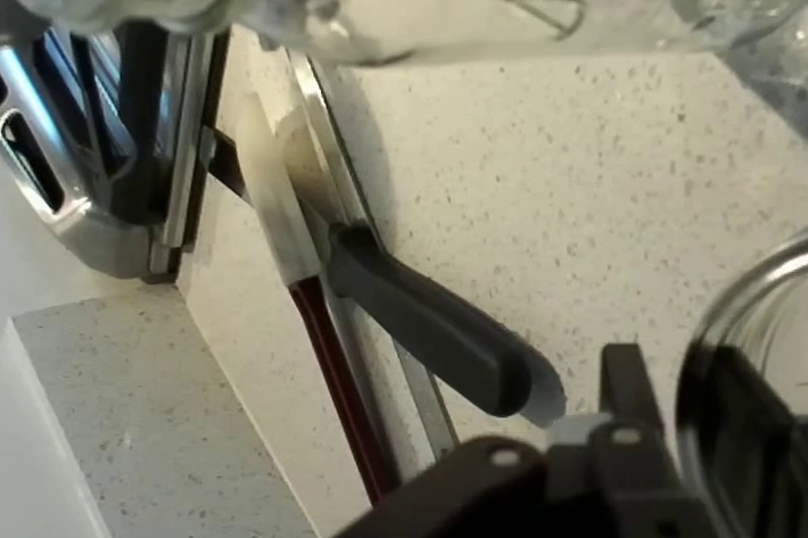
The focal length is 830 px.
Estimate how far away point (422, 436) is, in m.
0.395
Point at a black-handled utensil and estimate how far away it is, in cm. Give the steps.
Position in the image: (458, 341)
Edge pixels: (406, 347), (448, 290)
Size in pixels = √((448 − 406)² + (347 − 290)²) = 71 px
True size ≈ 2.9 cm
Distance = focal length × true size / size in pixels = 830 × 2.9 / 71 = 33.9 cm
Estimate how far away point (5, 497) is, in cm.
47.0
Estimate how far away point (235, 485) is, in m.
0.510
